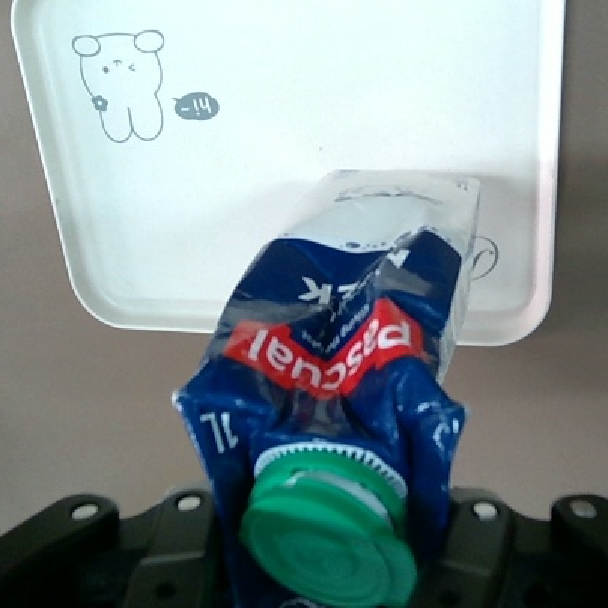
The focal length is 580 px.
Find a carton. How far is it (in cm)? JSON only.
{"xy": [346, 337], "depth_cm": 13.7}
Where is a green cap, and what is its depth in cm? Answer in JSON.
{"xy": [328, 535], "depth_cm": 10.6}
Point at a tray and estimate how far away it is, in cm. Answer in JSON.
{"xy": [294, 82], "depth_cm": 32.5}
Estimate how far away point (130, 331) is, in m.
0.407
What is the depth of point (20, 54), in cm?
34.3
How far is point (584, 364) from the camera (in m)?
0.345
